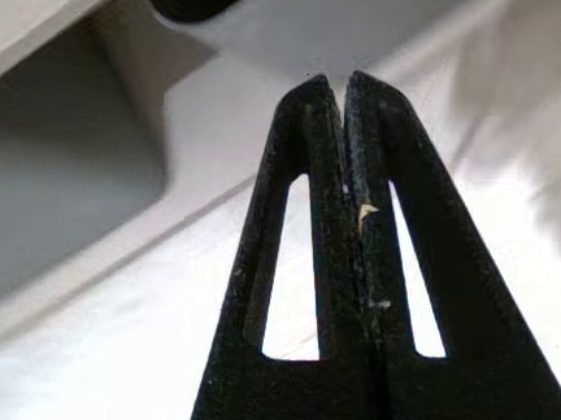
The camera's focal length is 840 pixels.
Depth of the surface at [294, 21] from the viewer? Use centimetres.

48.5 centimetres

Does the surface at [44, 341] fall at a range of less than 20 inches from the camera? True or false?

false

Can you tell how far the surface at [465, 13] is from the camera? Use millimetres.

684 millimetres

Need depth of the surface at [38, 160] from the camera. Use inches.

20.7 inches

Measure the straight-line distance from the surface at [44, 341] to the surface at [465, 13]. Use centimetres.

49.7 centimetres

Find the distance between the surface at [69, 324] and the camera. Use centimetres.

81.8 centimetres

